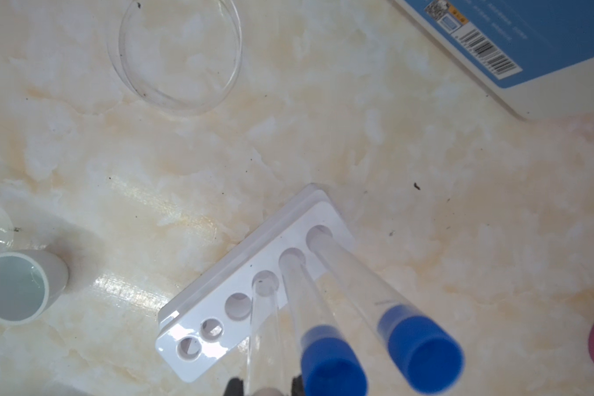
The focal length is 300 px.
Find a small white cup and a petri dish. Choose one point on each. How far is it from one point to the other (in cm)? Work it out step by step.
Small white cup: pixel (22, 280), depth ≈ 20.2 cm
Petri dish: pixel (174, 24), depth ≈ 21.3 cm
Difference in the image plane ≈ 19.9 cm
Depth difference = 21.3 − 20.2 = 1.1 cm
Straight-line distance = √(difference in the image plane² + depth difference²) = √(19.9² + 1.1²) = 19.9 cm
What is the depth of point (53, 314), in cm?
22.8
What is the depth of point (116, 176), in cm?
22.1
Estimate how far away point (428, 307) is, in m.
0.251
